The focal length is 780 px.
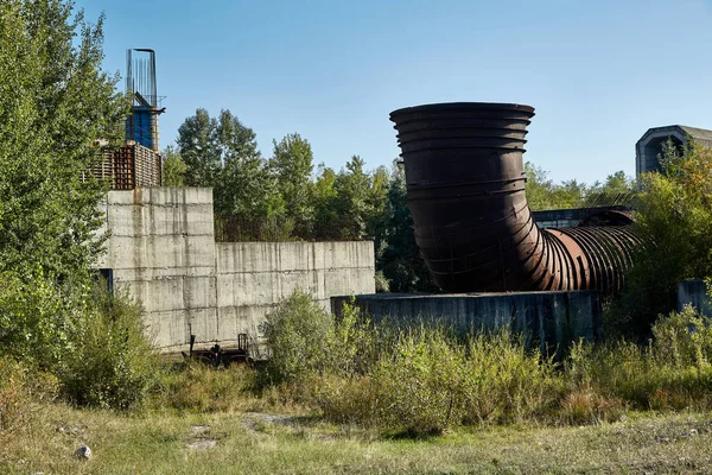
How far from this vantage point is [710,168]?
63.4 feet

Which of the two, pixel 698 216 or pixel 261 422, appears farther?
pixel 698 216

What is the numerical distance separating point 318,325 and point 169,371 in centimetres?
340

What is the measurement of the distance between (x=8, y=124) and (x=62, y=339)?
5276 mm

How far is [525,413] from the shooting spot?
12.5 m

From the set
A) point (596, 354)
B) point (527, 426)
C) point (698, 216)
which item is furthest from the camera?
point (698, 216)

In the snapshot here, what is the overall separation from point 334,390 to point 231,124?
34891 mm

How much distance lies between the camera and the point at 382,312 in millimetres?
16750

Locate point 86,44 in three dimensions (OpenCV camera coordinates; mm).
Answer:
(-7204, -5146, 20922)

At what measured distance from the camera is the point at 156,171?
25.1m

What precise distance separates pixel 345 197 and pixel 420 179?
2442cm

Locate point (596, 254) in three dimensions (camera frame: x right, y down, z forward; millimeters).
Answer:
(6140, 440, 20031)

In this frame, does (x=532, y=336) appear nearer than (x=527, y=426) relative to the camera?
No

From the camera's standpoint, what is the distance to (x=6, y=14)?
17719 mm

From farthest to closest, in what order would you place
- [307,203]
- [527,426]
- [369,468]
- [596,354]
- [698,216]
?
[307,203], [698,216], [596,354], [527,426], [369,468]

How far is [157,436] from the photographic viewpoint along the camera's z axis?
38.7 ft

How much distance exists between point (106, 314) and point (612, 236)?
43.0ft

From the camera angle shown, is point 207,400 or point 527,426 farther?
point 207,400

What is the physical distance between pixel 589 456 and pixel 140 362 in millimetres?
9233

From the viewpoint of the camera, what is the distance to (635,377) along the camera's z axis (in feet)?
43.7

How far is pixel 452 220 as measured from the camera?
16891mm

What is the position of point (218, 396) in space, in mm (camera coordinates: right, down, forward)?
(-2696, 3116, 15422)

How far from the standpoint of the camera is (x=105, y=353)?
14867mm
